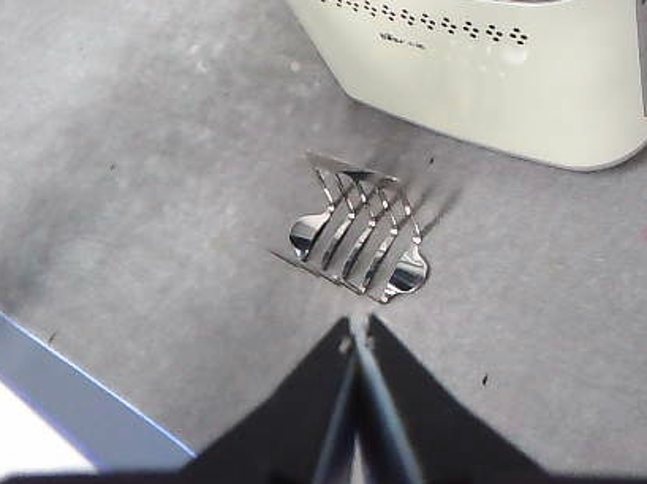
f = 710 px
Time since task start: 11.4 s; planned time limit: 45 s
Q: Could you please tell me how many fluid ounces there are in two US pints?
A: 32 US fluid ounces
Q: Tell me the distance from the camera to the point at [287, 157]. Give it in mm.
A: 574mm
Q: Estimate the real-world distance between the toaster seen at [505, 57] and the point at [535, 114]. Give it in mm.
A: 54mm
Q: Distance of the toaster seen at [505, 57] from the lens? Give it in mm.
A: 370mm
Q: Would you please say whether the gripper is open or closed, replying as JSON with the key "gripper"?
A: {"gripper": "closed"}
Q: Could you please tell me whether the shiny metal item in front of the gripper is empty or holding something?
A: The shiny metal item is empty.
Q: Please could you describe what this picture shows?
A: A dark gripper points at a shiny wire rack on a mottled grey surface, with part of a cream-coloured appliance that looks like a toaster behind it.
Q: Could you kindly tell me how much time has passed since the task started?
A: 11.4 seconds
